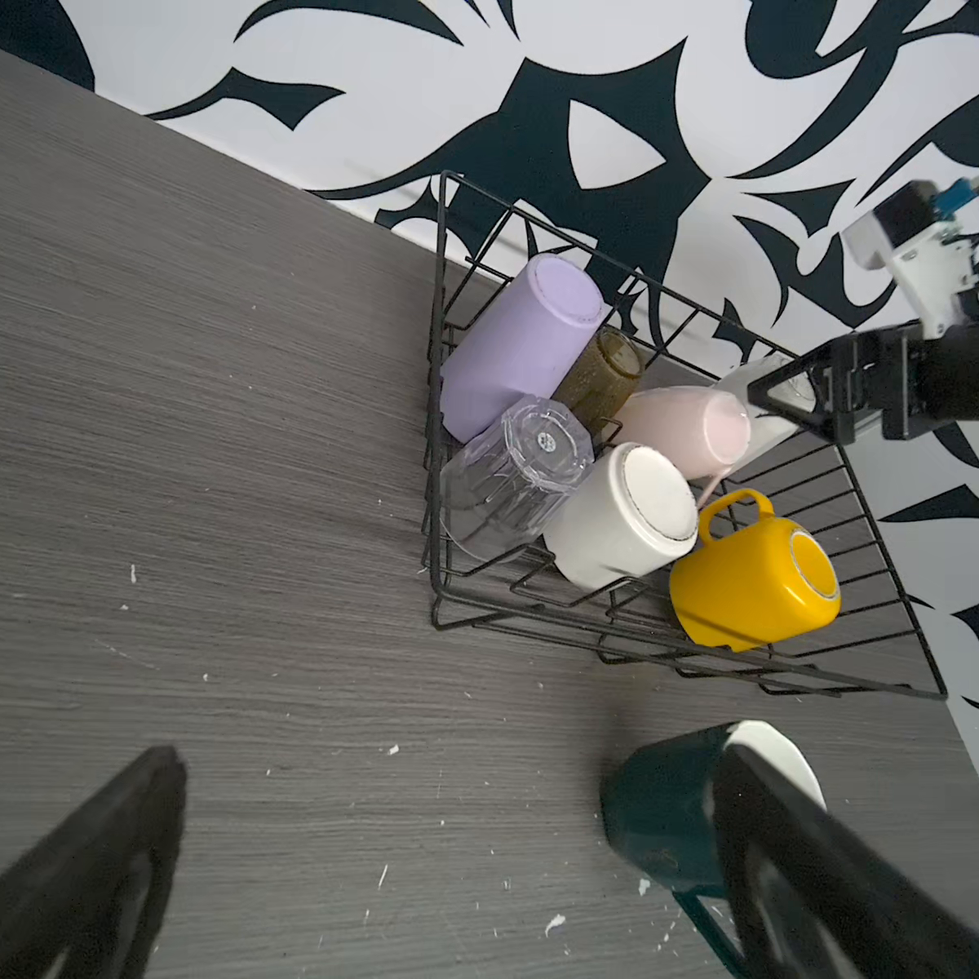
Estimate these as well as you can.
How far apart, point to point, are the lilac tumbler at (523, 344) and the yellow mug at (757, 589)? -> 0.242 m.
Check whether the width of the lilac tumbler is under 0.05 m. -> No.
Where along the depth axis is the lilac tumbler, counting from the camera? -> 0.363 m.
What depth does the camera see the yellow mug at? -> 0.401 m.
